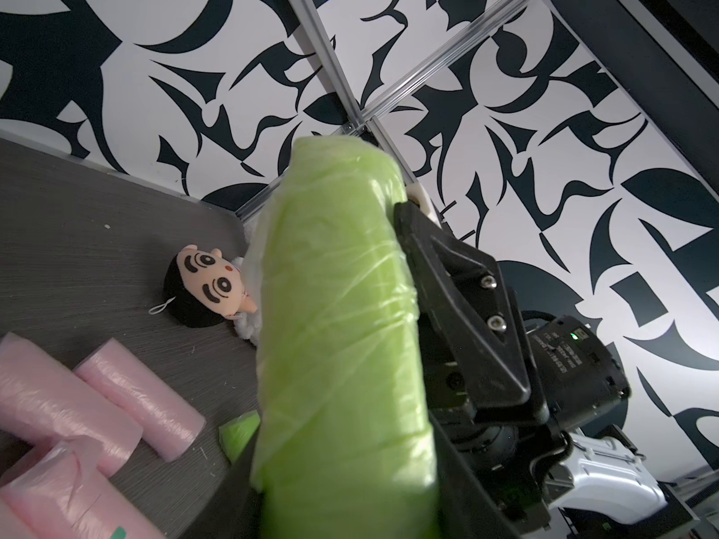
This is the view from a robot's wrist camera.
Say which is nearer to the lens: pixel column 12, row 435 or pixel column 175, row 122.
Pixel column 12, row 435.
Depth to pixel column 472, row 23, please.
73.6 centimeters.
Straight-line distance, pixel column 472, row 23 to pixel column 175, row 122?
71.9 centimeters.
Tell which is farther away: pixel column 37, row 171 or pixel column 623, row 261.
Pixel column 623, row 261.
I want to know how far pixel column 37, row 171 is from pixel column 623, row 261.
102.6 centimeters.
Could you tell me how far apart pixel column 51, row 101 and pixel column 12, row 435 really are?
39.4 centimeters.
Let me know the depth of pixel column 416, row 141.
78.2 centimeters.
